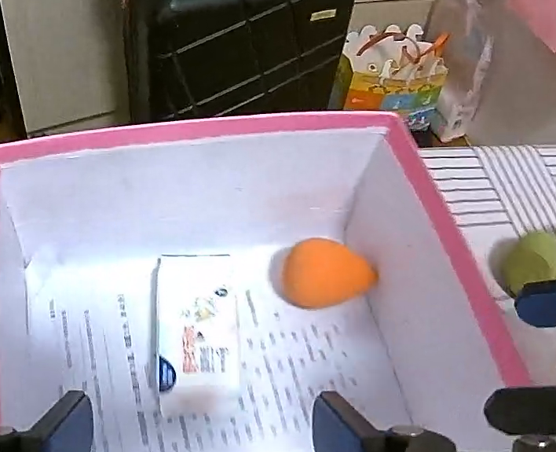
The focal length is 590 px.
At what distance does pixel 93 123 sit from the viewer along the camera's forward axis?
1115 millimetres

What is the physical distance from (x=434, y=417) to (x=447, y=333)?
0.047 metres

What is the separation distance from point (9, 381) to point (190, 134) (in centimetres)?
13.5

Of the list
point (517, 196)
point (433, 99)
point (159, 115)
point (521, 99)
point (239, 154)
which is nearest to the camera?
point (239, 154)

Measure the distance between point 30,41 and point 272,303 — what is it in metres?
0.783

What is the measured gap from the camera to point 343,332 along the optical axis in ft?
1.080

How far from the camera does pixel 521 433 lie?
15.6cm

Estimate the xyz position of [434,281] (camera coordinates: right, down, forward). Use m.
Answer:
(0.075, 0.025, 0.271)

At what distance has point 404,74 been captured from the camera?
1.226 metres

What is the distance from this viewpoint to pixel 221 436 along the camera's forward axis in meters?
0.281

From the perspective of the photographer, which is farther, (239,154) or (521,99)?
(521,99)

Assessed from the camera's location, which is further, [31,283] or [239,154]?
[31,283]

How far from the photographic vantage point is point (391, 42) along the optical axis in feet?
4.125

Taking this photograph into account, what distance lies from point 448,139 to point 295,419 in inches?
48.31

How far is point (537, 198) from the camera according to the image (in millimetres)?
436

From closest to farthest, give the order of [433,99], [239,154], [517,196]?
[239,154], [517,196], [433,99]

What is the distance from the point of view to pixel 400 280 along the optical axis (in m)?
0.300

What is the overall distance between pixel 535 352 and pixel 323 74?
725 mm

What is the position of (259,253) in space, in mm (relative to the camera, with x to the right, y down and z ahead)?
(-11, 16, 344)

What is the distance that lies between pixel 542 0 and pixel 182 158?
0.964 metres

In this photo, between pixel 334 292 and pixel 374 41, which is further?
pixel 374 41

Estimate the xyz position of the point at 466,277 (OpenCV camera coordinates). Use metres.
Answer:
(0.084, 0.021, 0.250)

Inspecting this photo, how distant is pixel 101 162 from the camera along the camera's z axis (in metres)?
0.261
